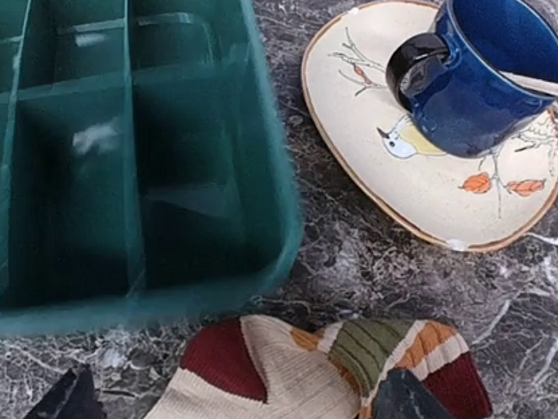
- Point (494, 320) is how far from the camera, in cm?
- Point (494, 320) sits about 27.0 cm away.
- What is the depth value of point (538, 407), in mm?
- Maybe 253 mm.
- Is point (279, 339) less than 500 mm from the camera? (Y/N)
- Y
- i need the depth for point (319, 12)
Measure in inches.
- Point (319, 12) sits about 13.6 in away.
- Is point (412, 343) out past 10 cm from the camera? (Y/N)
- Y
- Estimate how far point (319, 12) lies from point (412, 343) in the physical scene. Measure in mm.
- Straight line: 256 mm.
